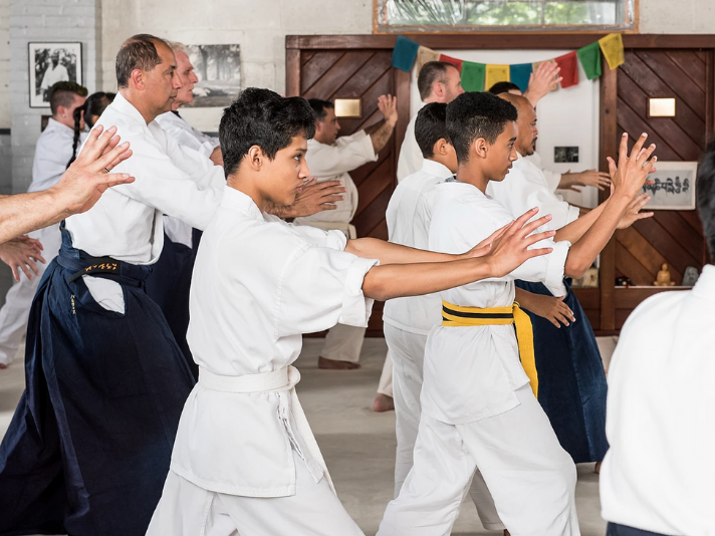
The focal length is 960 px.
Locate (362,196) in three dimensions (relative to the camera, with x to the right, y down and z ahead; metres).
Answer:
(0.03, -0.55, 7.34)

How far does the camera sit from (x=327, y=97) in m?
7.23

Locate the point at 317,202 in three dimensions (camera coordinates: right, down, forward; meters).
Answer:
(-0.11, -0.18, 2.67)

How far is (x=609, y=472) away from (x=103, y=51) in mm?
6419

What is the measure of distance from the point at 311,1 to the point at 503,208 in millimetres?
4867

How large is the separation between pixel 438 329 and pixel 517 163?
4.29 ft

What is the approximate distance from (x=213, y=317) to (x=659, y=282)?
5.87 meters

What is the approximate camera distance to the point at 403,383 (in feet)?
11.2

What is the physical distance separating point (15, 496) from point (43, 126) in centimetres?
444

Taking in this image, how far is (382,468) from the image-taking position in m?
4.02

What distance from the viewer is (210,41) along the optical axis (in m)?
7.10

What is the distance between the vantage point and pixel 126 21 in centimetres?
713

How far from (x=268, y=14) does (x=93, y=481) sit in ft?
16.1

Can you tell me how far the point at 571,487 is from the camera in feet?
8.34

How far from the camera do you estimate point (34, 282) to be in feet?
20.4

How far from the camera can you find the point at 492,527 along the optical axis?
3174 mm

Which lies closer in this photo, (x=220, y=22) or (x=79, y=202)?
(x=79, y=202)

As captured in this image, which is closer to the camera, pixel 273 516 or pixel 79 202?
pixel 79 202

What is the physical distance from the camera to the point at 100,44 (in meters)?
7.06

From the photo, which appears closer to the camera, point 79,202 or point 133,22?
point 79,202

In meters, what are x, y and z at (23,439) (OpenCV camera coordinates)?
(-1.04, 0.54, 3.00)

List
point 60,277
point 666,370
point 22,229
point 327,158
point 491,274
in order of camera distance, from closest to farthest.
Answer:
point 666,370 → point 22,229 → point 491,274 → point 60,277 → point 327,158

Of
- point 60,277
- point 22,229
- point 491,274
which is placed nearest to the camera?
point 22,229
